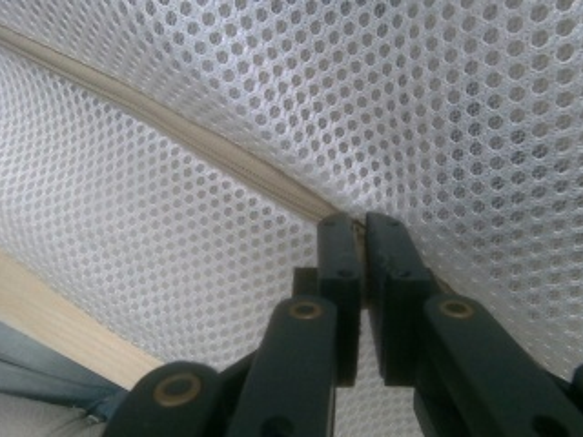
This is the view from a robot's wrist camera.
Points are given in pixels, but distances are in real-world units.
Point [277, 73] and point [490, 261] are 70 mm apart.
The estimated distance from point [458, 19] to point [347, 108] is 31 mm.
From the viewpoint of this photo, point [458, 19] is 80 mm away.
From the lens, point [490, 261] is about 94 mm away.
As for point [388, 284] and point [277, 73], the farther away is point [277, 73].
